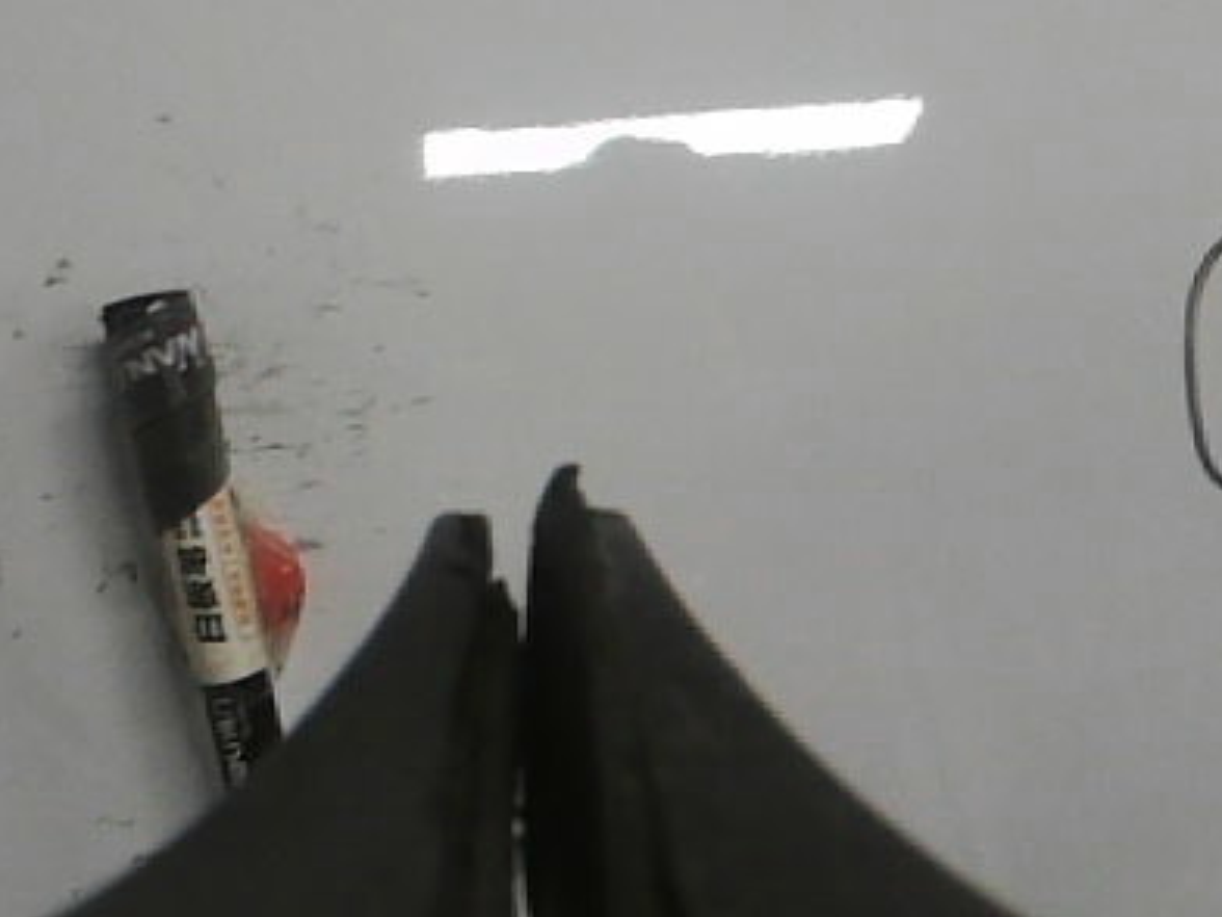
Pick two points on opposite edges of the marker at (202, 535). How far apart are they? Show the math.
True size: about 1.6 cm
Edges: (160, 546), (239, 527)
Size in the image = sqrt((239 - 160)^2 + (546 - 527)^2) = 81 px
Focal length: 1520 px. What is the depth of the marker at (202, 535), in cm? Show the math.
Distance = focal length * true size / size in the image = 1520 * 1.6 / 81 = 30.0 cm
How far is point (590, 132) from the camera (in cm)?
35.2
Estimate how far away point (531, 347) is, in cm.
35.2
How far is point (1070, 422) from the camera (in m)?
0.370
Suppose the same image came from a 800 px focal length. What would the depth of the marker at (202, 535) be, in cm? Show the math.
Distance = focal length * true size / size in the image = 800 * 1.6 / 81 = 15.8 cm
